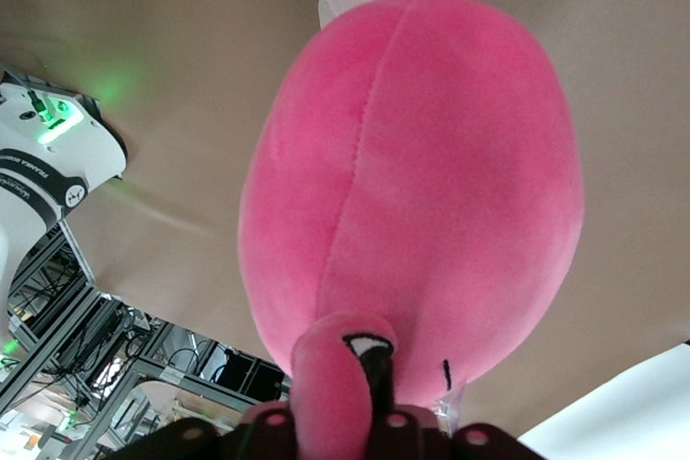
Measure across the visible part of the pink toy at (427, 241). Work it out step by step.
Physical size ~ 12.5 cm
Endpoints: (245, 286), (581, 203)
Size in the image = sqrt((581 - 245)**2 + (286 - 203)**2) = 346 px
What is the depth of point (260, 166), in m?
0.17
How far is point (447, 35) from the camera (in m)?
0.16
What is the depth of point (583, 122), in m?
0.52
